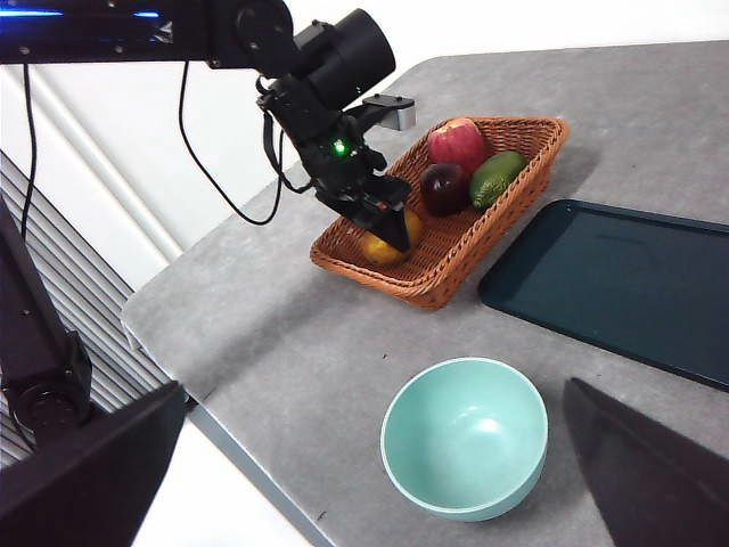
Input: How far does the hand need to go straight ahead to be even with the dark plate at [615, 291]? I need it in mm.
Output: 319 mm
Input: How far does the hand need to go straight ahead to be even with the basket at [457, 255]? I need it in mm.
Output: 358 mm
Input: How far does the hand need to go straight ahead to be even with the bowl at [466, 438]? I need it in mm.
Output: 224 mm
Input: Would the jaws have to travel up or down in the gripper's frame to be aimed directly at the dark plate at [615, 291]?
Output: Down
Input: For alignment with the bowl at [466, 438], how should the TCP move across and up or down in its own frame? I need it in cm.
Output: 7.2 cm right / 19.5 cm down
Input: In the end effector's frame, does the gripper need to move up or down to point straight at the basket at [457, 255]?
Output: Down
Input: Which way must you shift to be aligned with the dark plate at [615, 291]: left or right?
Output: Right
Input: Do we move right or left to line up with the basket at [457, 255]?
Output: Right
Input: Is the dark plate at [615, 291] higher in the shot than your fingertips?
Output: Yes
